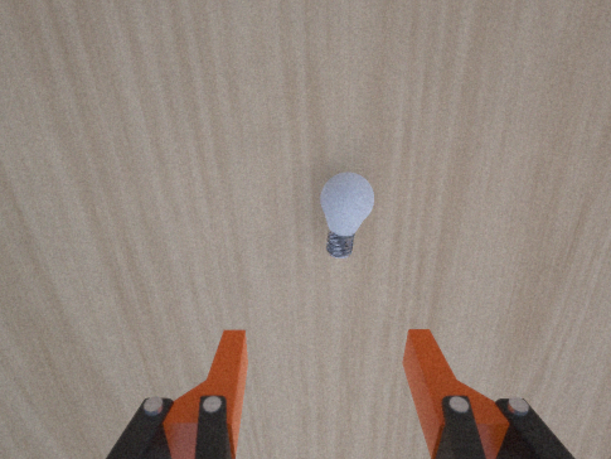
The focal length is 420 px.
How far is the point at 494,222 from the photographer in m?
0.23

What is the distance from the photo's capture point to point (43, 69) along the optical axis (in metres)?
0.18

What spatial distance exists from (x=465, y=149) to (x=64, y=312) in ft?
0.78

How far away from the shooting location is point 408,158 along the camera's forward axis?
8.23 inches

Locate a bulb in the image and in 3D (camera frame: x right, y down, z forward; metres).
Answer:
(345, 211), at (0.018, -0.008, 0.192)

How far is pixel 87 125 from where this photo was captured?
0.19 m

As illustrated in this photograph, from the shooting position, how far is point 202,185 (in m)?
0.21

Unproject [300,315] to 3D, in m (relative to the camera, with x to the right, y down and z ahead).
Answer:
(-0.004, 0.053, 0.251)

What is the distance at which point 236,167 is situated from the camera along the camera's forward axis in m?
0.20

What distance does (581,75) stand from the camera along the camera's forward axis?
196mm

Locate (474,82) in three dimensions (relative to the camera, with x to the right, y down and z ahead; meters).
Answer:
(0.076, -0.067, 0.194)

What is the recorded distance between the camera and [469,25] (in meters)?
0.18
